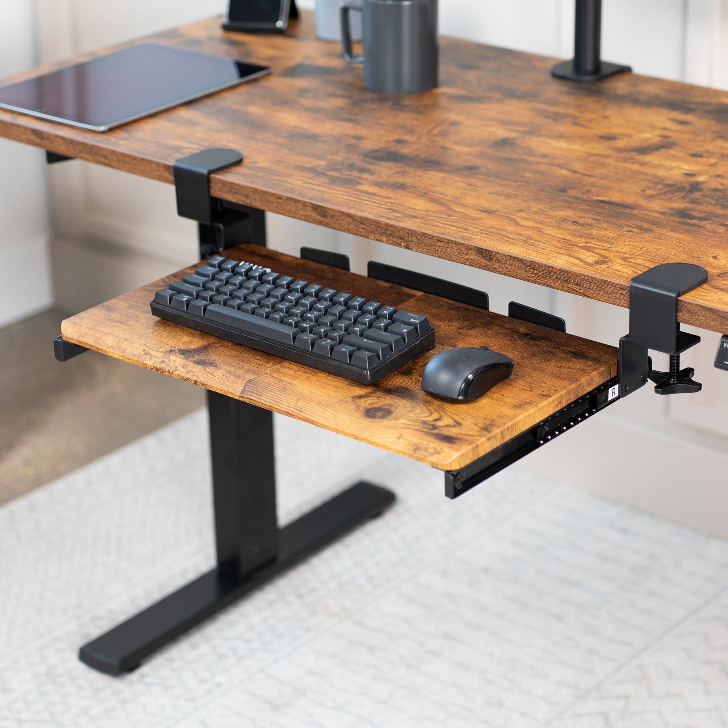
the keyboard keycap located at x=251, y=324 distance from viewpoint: 5.6 feet
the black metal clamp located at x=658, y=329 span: 0.4 feet
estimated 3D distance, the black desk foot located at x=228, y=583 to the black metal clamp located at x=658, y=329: 3.3 feet
